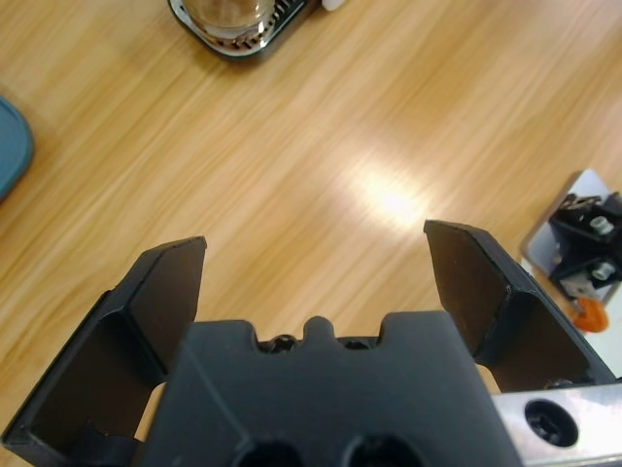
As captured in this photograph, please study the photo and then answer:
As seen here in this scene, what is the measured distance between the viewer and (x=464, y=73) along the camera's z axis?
0.870 ft

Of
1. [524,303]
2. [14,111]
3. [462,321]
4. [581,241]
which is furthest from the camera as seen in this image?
[581,241]

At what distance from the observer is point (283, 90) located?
240 millimetres

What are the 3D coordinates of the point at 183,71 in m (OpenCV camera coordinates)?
(-0.105, -0.142, 0.226)

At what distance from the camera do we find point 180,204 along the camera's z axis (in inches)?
9.18

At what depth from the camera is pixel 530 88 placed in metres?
0.278

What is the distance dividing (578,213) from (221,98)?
0.331 meters

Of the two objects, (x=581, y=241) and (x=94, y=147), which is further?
(x=581, y=241)

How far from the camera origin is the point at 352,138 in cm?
25.2

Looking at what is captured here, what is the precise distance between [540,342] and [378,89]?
245mm

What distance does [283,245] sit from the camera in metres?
0.249

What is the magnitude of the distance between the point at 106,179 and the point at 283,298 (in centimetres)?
16.8

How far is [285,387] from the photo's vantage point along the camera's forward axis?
0.154 feet

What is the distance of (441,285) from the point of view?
11.1cm

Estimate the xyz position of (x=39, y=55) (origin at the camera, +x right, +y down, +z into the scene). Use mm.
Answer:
(-210, -148, 207)

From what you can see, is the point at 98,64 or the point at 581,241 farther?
the point at 581,241

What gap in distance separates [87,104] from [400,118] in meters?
0.253

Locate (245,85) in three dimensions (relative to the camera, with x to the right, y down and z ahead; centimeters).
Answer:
(-5.8, -13.6, 23.4)

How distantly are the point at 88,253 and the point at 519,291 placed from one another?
275mm

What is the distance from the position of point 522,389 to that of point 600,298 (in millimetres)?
318

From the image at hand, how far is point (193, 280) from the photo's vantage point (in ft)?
0.361

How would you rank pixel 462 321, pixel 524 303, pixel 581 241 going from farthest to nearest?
pixel 581 241, pixel 462 321, pixel 524 303

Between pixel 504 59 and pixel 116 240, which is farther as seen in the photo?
pixel 504 59
